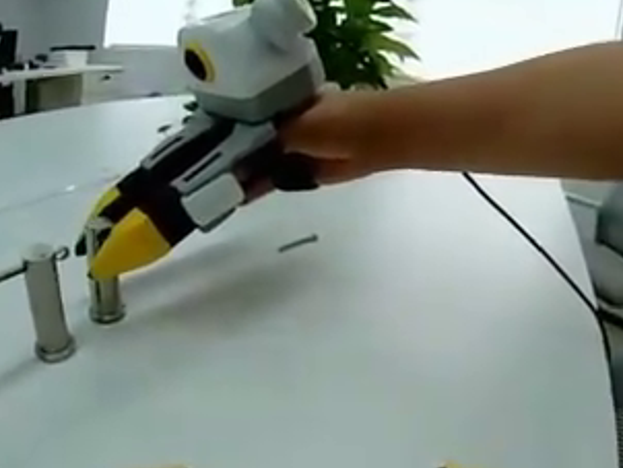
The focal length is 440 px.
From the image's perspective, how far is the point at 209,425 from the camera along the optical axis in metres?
0.192

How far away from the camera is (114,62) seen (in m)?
3.470

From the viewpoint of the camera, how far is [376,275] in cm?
36.8

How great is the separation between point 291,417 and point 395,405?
6.0 cm

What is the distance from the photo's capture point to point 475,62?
2093 mm

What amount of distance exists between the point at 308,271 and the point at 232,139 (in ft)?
0.471

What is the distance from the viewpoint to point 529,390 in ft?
0.819

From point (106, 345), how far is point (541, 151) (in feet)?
0.918

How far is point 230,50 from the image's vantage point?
221mm

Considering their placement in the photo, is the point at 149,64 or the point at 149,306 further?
the point at 149,64

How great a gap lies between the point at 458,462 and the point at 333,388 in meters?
0.081

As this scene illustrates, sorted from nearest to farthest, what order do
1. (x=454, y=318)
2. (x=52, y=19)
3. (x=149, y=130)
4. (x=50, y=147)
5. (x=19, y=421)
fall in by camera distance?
(x=19, y=421) < (x=454, y=318) < (x=50, y=147) < (x=149, y=130) < (x=52, y=19)

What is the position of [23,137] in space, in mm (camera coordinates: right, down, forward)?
(-532, -196, 668)

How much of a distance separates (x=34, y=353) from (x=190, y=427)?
0.109 meters

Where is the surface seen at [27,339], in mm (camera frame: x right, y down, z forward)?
(-173, 59, 218)

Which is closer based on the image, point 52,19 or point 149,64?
point 149,64

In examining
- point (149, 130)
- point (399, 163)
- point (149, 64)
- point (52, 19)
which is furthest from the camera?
point (52, 19)

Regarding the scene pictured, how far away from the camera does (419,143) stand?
25.4cm

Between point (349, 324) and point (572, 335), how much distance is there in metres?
0.207

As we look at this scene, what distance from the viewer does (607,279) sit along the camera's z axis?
1.201 metres

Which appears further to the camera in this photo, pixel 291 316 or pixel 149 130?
pixel 149 130

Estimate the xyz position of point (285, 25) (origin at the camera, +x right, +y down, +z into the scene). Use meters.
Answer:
(-0.014, -0.114, 0.218)

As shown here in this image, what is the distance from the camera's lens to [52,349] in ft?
0.682
